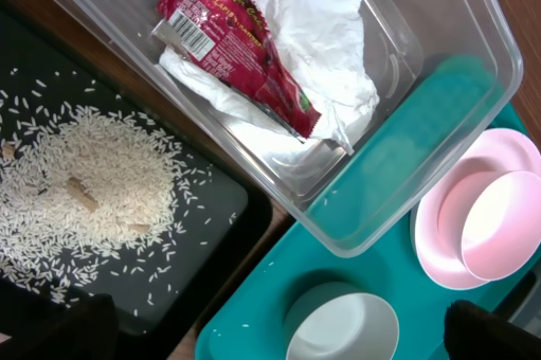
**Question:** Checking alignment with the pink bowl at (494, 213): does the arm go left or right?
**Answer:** right

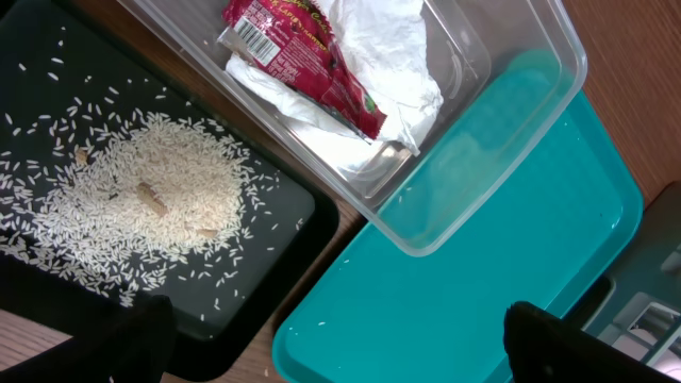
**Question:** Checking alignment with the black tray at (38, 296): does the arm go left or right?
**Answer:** left

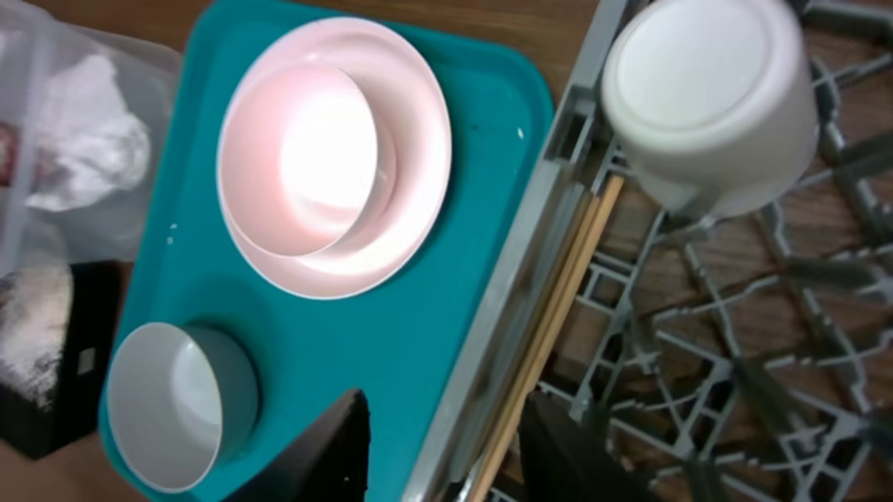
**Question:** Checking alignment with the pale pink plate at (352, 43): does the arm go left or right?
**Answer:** left

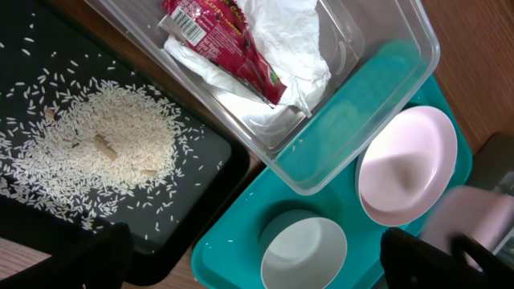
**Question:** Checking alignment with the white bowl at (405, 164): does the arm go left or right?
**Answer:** right

